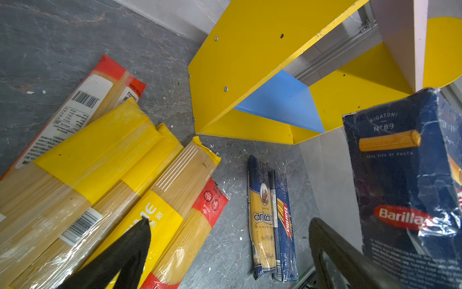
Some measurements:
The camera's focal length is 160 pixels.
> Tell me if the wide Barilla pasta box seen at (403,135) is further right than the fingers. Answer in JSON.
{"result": true}
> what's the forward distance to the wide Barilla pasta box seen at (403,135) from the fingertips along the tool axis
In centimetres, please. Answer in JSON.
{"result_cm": 6.6}
